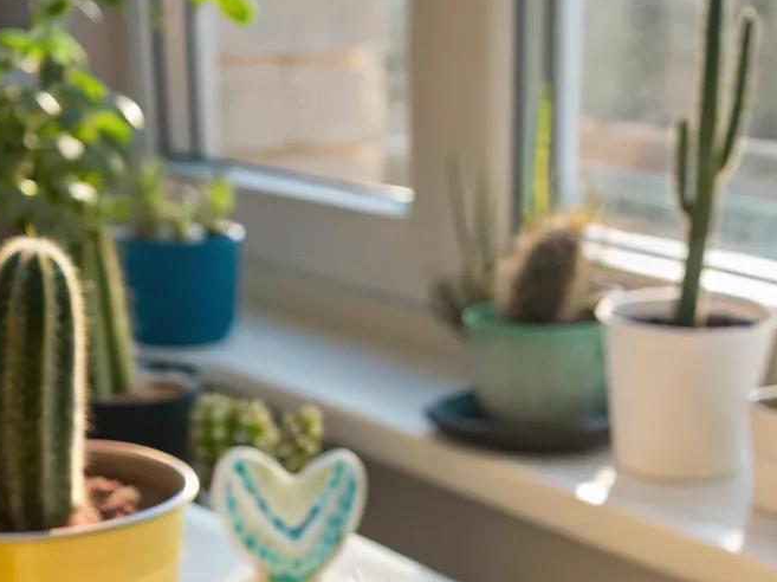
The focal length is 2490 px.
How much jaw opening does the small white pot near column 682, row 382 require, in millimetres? Around 105 mm.
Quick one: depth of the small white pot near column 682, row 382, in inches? Around 53.2 in.
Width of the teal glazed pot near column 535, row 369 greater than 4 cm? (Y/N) Y.
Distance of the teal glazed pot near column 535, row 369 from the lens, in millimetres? Around 1429 mm.
